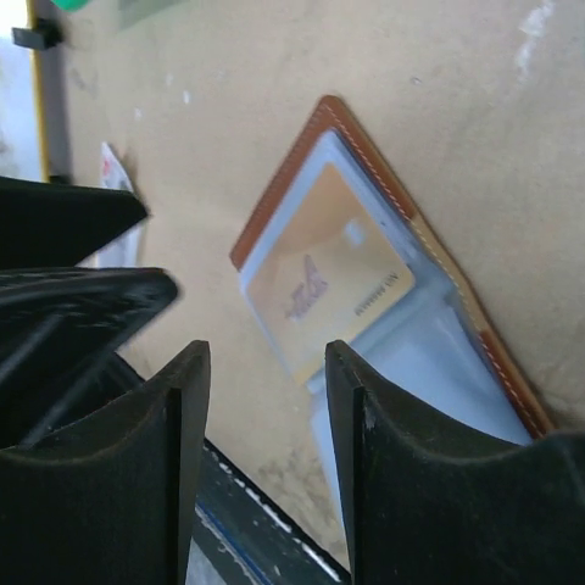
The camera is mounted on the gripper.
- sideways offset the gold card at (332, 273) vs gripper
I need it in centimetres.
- Just about 2.4 cm to the right.
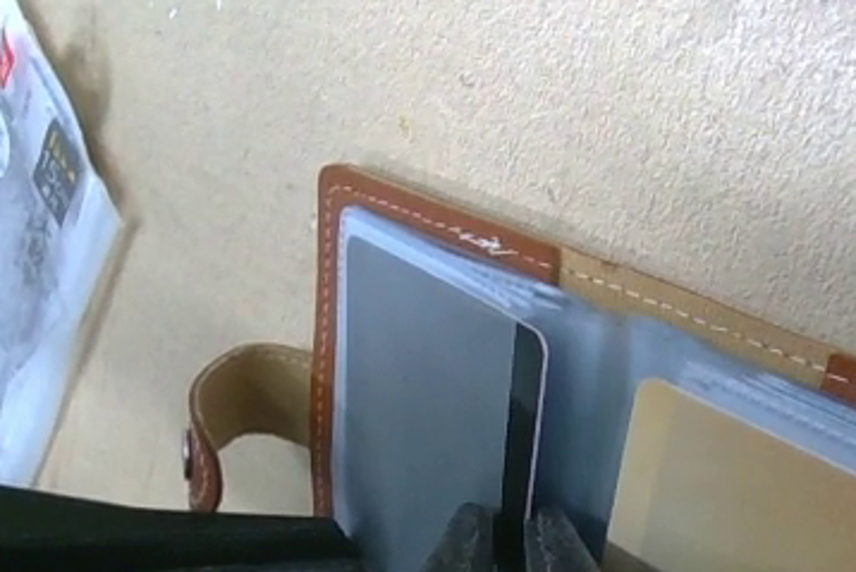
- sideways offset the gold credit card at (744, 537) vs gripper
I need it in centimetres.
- Just about 3.0 cm to the right.
